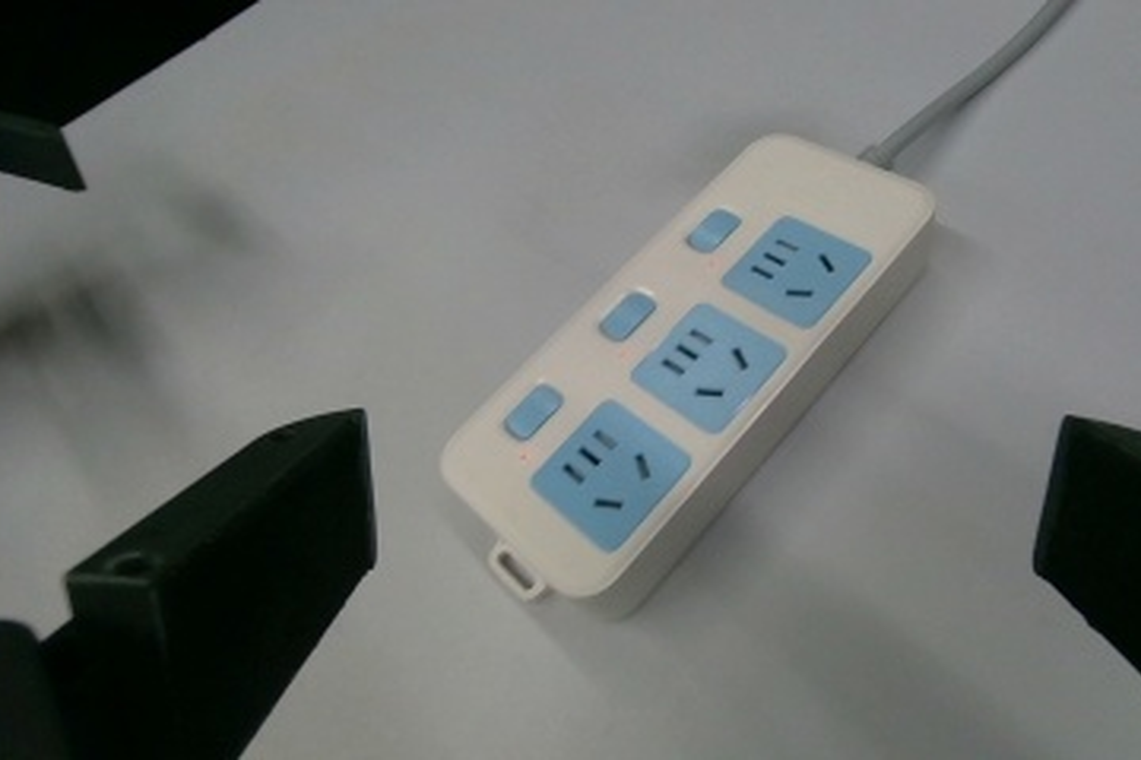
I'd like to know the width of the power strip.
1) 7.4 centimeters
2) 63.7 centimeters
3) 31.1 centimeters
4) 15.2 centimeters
1
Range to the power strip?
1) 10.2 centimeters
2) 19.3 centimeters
2
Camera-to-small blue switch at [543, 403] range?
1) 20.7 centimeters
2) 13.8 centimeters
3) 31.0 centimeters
1
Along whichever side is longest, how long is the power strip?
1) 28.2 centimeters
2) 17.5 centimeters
2
